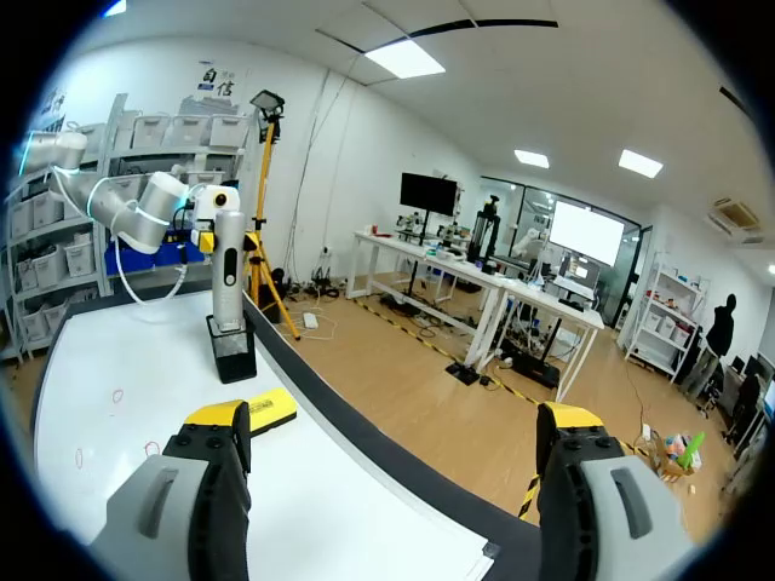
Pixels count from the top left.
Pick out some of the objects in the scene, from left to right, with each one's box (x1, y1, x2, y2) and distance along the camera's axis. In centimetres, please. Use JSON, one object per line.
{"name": "white storage bin", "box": [186, 172, 225, 185], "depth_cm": 128.5}
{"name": "white storage bin", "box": [209, 115, 248, 148], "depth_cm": 120.6}
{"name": "yellow tripod", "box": [249, 121, 300, 340], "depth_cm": 179.5}
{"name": "black monitor", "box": [400, 173, 457, 215], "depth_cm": 236.3}
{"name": "large white screen", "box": [550, 201, 624, 265], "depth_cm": 149.2}

